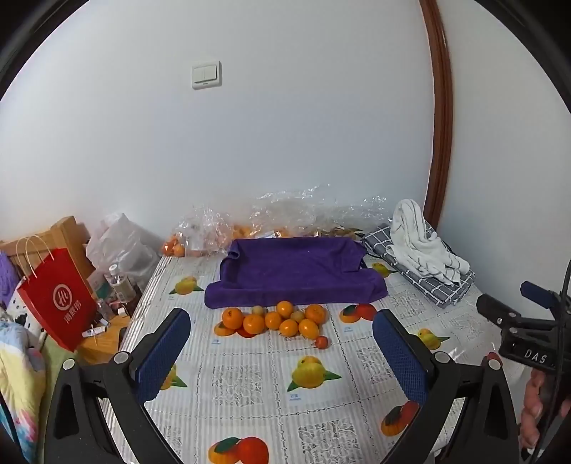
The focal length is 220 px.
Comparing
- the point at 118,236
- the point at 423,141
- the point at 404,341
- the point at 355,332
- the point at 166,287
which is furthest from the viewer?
the point at 423,141

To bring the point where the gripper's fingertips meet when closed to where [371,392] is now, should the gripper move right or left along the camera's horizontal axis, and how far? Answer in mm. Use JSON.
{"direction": "right", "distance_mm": 138}

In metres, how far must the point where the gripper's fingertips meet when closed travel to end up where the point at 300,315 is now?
0.276

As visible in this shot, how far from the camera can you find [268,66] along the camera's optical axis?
18.33 inches

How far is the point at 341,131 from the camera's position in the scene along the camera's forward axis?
0.584 m

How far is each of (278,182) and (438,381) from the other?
65.3 cm

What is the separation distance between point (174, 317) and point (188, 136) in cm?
62.6

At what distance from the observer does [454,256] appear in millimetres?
473

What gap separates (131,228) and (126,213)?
0.143m

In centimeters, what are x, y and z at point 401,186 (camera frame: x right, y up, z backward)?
(43.1, 22.0, -68.7)

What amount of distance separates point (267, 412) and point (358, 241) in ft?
1.764

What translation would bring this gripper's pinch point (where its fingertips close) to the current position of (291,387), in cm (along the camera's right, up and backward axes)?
(1.4, -17.7, -15.5)

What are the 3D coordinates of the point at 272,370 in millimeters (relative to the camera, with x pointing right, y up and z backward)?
(-15, -196, -313)

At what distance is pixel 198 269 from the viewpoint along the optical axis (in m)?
0.542

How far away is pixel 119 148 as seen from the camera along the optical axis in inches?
20.68

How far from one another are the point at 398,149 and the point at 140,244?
91.7 cm

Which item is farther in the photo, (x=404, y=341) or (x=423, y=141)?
(x=423, y=141)

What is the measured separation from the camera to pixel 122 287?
1.620 feet

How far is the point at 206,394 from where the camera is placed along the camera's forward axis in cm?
26.6

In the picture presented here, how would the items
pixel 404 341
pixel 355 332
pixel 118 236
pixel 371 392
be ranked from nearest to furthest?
pixel 404 341, pixel 371 392, pixel 355 332, pixel 118 236

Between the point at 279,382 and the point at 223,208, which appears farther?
the point at 223,208

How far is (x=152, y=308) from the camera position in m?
0.416

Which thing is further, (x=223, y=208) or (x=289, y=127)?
(x=223, y=208)

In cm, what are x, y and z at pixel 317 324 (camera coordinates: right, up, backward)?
(6.6, -14.5, -39.4)

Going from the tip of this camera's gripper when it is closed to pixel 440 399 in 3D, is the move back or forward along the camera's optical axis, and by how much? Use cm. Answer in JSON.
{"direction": "back", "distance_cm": 8.8}

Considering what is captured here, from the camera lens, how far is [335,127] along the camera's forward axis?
1.895 feet

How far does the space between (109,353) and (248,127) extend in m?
0.799
